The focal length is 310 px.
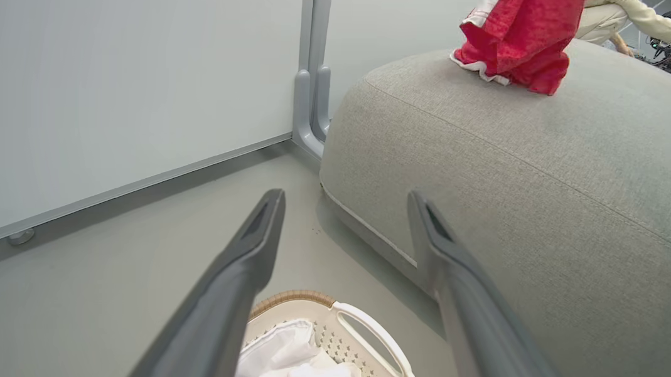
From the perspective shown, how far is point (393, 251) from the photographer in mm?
496

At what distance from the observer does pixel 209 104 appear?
23.03 inches

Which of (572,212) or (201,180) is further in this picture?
(201,180)

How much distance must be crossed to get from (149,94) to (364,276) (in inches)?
19.27

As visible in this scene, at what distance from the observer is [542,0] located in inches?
13.67

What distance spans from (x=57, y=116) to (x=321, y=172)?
409mm

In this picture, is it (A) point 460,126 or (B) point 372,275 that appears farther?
(B) point 372,275

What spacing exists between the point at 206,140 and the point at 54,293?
357mm

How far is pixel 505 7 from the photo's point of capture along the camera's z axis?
0.363m

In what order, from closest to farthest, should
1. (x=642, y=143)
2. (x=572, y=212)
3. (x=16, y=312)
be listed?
(x=572, y=212)
(x=642, y=143)
(x=16, y=312)

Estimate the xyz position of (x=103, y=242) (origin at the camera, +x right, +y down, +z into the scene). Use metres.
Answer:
(-0.418, 0.098, 0.543)

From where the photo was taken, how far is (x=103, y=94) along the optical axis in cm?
45.2

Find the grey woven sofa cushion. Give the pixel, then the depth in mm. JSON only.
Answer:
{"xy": [531, 187], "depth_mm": 334}

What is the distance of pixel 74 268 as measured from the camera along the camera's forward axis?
0.497 m

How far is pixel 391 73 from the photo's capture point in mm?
469

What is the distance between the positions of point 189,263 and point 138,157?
0.699ft

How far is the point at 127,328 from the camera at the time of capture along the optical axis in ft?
1.449

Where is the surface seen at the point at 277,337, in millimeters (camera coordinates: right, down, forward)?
(-71, 185, 380)
